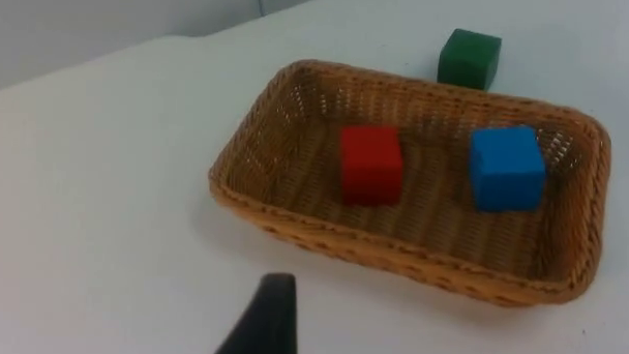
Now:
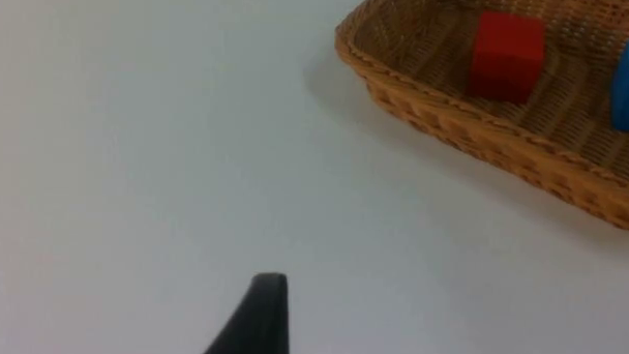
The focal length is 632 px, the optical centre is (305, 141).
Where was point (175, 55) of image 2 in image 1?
[56, 222]
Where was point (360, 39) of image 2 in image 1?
[234, 177]
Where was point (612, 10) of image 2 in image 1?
[455, 103]
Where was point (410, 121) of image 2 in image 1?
[296, 244]
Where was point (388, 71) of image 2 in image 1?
[264, 208]
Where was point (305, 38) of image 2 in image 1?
[185, 177]
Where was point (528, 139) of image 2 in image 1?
[401, 248]
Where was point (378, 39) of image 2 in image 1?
[252, 170]
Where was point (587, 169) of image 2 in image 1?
[458, 267]
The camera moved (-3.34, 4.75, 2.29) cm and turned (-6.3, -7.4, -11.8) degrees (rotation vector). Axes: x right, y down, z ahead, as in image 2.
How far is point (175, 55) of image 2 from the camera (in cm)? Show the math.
In image 1: (56, 222)
Lens distortion: small
Without the rotation = (56, 222) rotated by (6.3, 7.4, 11.8) degrees = (143, 109)
Disparity in y = 109 - 55 = 54 px
Pixels from centre = 109 - 141 = -32 px
Depth = (focal length · move down - pixels from centre · move ahead) / disparity = (632 · 4.75 - (-32) · 2.29) / 54 = (3002 - (-73.28)) / 54 = 3075.28 / 54 = 56.9 cm
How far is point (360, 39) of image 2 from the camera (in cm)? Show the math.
In image 1: (234, 177)
Lens distortion: small
Without the rotation = (234, 177) rotated by (6.3, 7.4, 11.8) degrees = (317, 101)
Disparity in y = 101 - 39 = 62 px
Pixels from centre = 101 - 141 = -40 px
Depth = (focal length · move down - pixels from centre · move ahead) / disparity = (632 · 4.75 - (-40) · 2.29) / 62 = (3002 - (-91.6)) / 62 = 3093.6 / 62 = 49.9 cm
